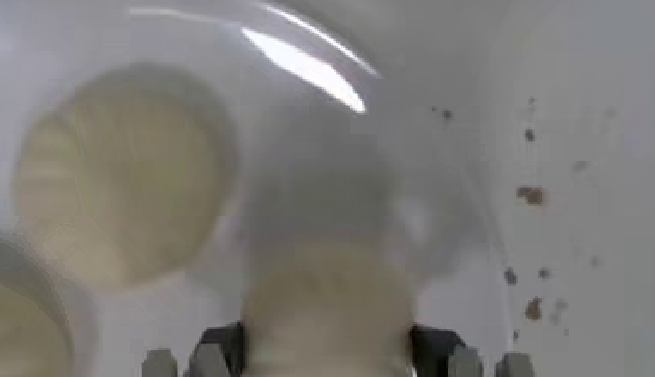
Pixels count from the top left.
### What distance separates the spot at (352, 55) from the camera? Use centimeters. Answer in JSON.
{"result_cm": 27.6}

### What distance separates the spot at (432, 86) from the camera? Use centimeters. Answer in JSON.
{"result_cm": 28.6}

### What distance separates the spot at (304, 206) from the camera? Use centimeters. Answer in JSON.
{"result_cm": 26.1}

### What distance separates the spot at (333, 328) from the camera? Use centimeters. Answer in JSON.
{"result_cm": 21.8}

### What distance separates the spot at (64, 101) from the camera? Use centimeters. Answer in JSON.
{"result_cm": 23.6}

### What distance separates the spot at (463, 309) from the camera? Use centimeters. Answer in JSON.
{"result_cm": 27.5}

